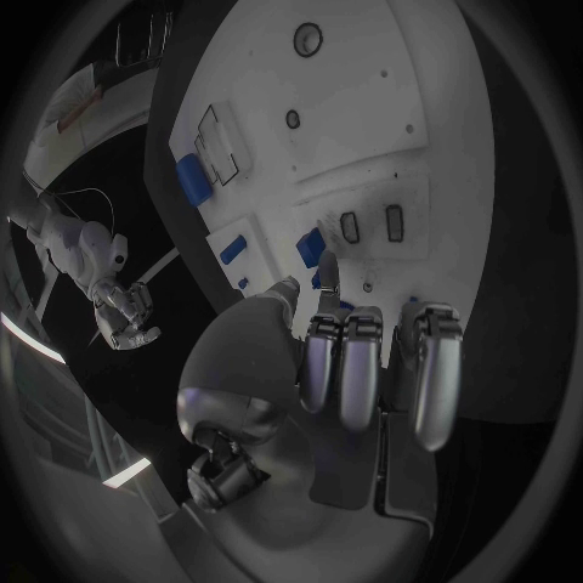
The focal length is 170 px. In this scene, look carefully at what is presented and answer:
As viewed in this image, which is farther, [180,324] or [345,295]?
[180,324]

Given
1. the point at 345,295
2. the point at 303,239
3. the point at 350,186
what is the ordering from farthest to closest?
the point at 345,295, the point at 303,239, the point at 350,186

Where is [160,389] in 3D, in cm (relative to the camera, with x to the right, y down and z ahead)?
(-104.2, 61.0, 97.2)

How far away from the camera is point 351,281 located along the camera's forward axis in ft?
0.565

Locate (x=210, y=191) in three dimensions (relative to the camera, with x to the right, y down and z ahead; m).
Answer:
(-0.122, -0.118, 0.210)

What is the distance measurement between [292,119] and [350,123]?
1.77 inches

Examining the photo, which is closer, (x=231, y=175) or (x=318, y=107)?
(x=318, y=107)

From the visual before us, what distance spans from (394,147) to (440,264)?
0.081 m

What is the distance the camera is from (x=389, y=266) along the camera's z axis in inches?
5.32

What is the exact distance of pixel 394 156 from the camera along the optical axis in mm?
85

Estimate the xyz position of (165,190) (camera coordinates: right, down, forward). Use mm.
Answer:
(-337, -214, 329)

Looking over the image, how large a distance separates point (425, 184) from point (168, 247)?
172.7 centimetres

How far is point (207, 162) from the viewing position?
0.173 meters

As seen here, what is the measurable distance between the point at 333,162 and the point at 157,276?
1.576 meters

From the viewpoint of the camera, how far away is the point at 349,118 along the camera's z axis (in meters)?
0.081

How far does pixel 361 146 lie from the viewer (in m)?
0.088

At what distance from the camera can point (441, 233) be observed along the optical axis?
9.1cm

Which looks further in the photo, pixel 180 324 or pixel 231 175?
pixel 180 324

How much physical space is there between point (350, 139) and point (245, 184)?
12.9 centimetres

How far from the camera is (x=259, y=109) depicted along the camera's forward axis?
11.3 centimetres

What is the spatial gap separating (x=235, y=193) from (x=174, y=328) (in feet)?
4.745

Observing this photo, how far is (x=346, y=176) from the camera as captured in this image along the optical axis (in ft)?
0.371

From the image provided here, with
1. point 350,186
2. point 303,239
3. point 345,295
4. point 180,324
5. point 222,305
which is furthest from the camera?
point 180,324
